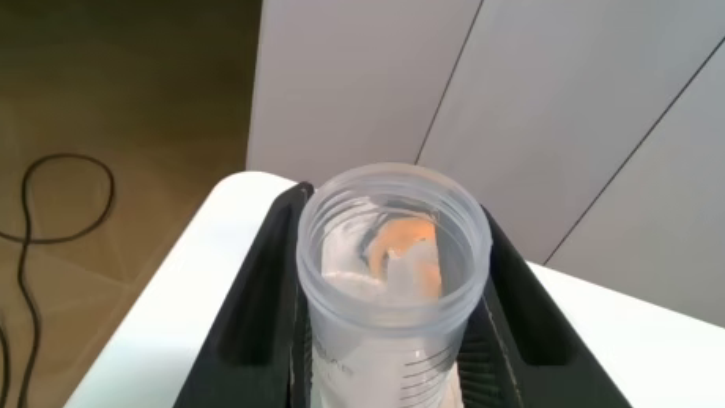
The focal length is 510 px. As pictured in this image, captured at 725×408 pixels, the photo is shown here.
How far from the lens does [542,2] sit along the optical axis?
90.3cm

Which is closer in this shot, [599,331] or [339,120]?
[599,331]

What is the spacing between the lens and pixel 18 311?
0.96m

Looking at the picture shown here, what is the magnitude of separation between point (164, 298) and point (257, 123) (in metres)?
0.74

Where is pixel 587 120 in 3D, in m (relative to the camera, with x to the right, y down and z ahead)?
(0.434, -0.161, 1.025)

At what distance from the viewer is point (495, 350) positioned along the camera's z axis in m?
0.09

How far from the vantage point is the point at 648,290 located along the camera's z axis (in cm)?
108.3

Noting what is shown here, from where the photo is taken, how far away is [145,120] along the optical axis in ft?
4.70

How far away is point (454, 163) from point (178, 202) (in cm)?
67.9

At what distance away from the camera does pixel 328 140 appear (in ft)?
3.42

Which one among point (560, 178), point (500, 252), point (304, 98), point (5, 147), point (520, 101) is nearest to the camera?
point (500, 252)

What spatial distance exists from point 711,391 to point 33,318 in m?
1.09

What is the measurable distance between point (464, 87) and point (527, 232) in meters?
0.41

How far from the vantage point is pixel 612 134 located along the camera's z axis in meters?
1.03

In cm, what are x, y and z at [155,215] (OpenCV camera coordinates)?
(-50.5, 2.7, 121.0)

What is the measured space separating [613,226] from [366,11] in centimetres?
68.8

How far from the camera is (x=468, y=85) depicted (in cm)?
103.2

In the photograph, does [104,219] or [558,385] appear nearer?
[558,385]

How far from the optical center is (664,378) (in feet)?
0.94

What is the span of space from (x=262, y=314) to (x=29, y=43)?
6.177 feet

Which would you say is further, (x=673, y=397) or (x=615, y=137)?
(x=615, y=137)

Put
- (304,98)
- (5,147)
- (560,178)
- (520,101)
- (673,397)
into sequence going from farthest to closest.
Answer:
(5,147), (560,178), (520,101), (304,98), (673,397)

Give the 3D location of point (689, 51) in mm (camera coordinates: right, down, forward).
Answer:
(550, -257, 904)
